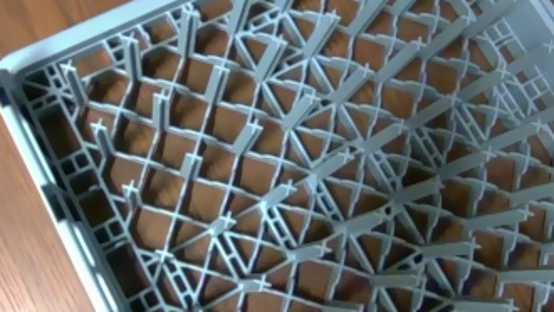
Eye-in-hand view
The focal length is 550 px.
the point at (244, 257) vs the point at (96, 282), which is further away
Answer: point at (244, 257)
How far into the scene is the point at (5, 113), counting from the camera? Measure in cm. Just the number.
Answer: 39.0
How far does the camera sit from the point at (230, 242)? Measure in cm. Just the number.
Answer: 48.3
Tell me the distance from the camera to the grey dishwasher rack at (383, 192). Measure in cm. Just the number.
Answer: 52.7
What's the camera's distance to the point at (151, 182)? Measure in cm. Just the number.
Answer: 48.5
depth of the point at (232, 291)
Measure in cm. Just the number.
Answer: 47.3
